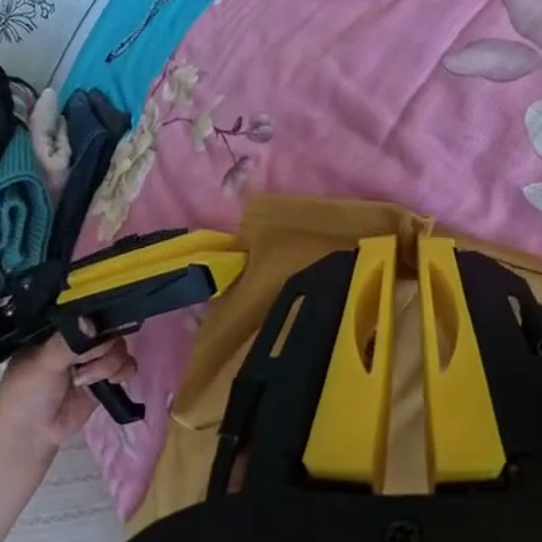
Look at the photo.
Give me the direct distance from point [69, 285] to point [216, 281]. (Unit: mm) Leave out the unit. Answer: 97
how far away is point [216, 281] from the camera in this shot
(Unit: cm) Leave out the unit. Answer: 21.4
